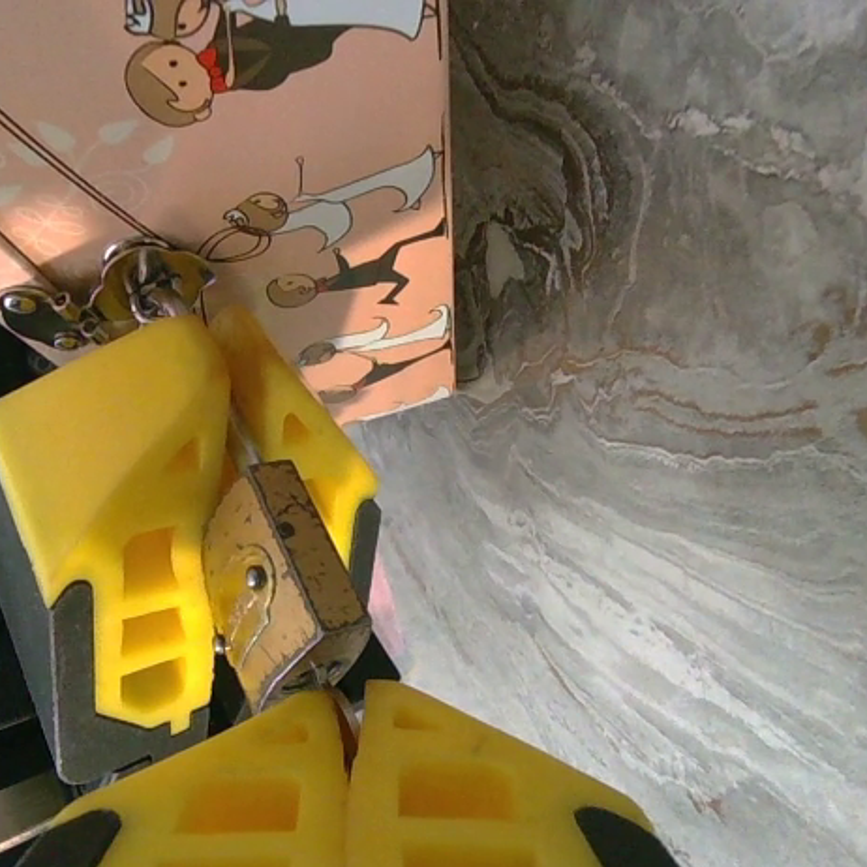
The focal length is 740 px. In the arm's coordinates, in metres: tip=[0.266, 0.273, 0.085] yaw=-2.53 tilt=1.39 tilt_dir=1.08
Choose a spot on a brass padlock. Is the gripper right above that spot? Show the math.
Brass padlock: pixel (280, 582)
Where the gripper would land: (827, 619)
Gap right in the picture ≈ -0.015 m
Gap up in the picture ≈ 0.013 m
Picture right, in the arm's axes = (cos(yaw), sin(yaw)) = (cos(-2.53), sin(-2.53)) = (-0.819, -0.574)
Picture up, in the arm's axes = (-sin(yaw), cos(yaw)) = (0.574, -0.819)
Move = gap right × picture right + gap up × picture up = -0.015 × (-0.819, -0.574) + 0.013 × (0.574, -0.819) = (0.020, -0.002) m
Goal = tip + move = (0.266, 0.273) + (0.020, -0.002) = (0.286, 0.271) m
Length of the move = √(0.020² + (-0.002)²) = 0.02010 m
Lined up (within 0.02 m)? 0.02010 ≥ 0.02, so no
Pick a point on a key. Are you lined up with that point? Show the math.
Key: pixel (342, 695)
Where the gripper would land: (827, 619)
Gap right in the picture ≈ -0.001 m
Gap up in the picture ≈ 0.007 m, after correcting for the viewing angle (in raw pixels, the point is below the landing spot)
Picture right, in the arm's axes = (cos(yaw), sin(yaw)) = (cos(-2.53), sin(-2.53)) = (-0.819, -0.574)
Picture up, in the arm's axes = (-sin(yaw), cos(yaw)) = (0.574, -0.819)
Move = gap right × picture right + gap up × picture up = -0.001 × (-0.819, -0.574) + 0.007 × (0.574, -0.819) = (0.005, -0.005) m
Goal = tip + move = (0.266, 0.273) + (0.005, -0.005) = (0.271, 0.268) m
Length of the move = √(0.005² + (-0.005)²) = 0.007 m
Lined up (within 0.02 m)? 0.007 < 0.02, so yes
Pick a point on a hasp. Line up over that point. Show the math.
Hasp: pixel (139, 291)
Where the gripper would land: (827, 619)
Gap right in the picture ≈ -0.066 m
Gap up in the picture ≈ 0.021 m
Picture right, in the arm's axes = (cos(yaw), sin(yaw)) = (cos(-2.53), sin(-2.53)) = (-0.819, -0.574)
Picture up, in the arm's axes = (-sin(yaw), cos(yaw)) = (0.574, -0.819)
Move = gap right × picture right + gap up × picture up = -0.066 × (-0.819, -0.574) + 0.021 × (0.574, -0.819) = (0.066, 0.021) m
Goal = tip + move = (0.266, 0.273) + (0.066, 0.021) = (0.332, 0.294) m
Length of the move = √(0.066² + 0.021²) = 0.069 m
Lined up to begin with (within 0.02 m)? 0.069 ≥ 0.02, so no
